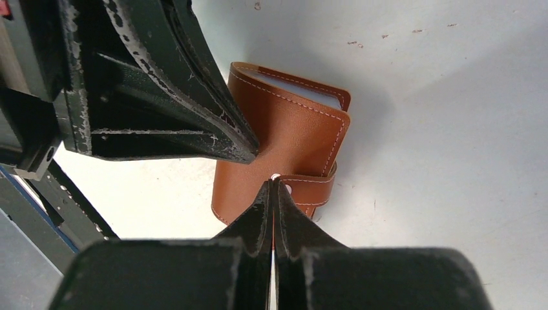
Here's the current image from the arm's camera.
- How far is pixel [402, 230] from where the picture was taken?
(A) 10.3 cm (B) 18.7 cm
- B
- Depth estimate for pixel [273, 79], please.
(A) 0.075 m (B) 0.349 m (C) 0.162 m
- C
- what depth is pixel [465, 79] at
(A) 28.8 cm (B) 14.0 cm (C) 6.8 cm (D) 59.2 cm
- B
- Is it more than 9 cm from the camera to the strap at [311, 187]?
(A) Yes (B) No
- A
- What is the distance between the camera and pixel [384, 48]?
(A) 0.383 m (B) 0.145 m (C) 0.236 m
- B
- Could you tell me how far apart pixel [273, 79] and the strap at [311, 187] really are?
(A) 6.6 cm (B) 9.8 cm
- A
